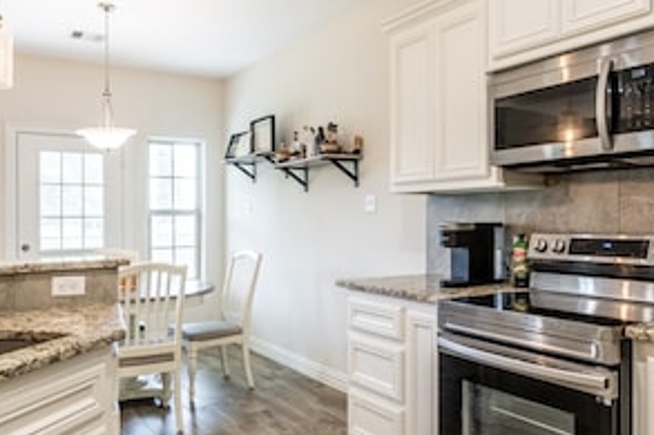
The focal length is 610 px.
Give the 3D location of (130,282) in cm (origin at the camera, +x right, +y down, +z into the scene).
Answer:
(-120, 40, 372)

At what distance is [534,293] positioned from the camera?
259cm

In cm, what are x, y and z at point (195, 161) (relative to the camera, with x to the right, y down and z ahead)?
(-131, -54, 611)

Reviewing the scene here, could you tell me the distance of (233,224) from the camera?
234 inches

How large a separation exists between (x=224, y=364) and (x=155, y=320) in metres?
1.17

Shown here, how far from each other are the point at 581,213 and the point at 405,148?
95 cm

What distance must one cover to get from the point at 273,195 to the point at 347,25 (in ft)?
5.24

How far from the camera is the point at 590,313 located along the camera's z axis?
6.76ft

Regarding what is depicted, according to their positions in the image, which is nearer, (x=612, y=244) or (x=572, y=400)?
(x=572, y=400)

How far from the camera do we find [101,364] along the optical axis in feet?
5.80

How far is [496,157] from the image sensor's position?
2.57 m

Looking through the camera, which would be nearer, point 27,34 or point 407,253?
point 407,253

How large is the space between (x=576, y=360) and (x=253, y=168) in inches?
158

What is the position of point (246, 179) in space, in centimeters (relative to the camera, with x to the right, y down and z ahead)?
(-74, -34, 565)

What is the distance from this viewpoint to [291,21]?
4.46 meters

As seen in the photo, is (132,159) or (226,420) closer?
(226,420)

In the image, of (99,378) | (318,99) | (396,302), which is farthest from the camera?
(318,99)

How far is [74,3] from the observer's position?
4070mm

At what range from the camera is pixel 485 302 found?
2.35m

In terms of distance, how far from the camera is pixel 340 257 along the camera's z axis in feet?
14.1

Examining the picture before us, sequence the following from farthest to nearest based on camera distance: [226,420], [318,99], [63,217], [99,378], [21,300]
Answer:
[63,217] > [318,99] > [226,420] > [21,300] > [99,378]

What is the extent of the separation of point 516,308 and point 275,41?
3.42 m

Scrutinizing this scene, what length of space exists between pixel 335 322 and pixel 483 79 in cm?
221
